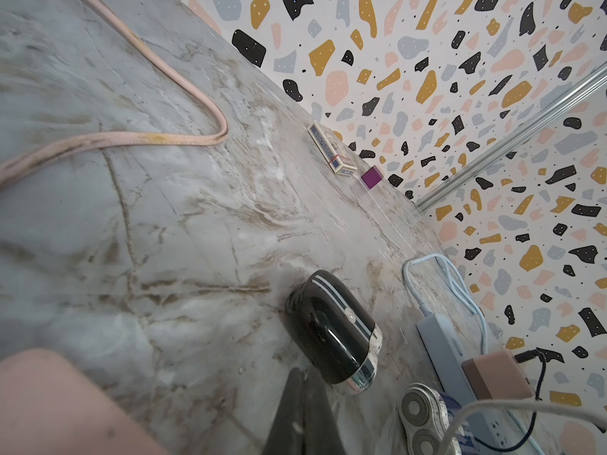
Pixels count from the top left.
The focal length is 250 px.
Question: Camera-to-surface at (348, 334) range in mm?
Answer: 144 millimetres.

Question: Camera-to-surface at (326, 428) range in mm?
Answer: 63 millimetres.

Question: Camera-to-surface at (114, 169) range in mm?
Answer: 126 millimetres.

Question: Camera-to-surface at (184, 90) range in mm?
Answer: 203 millimetres.

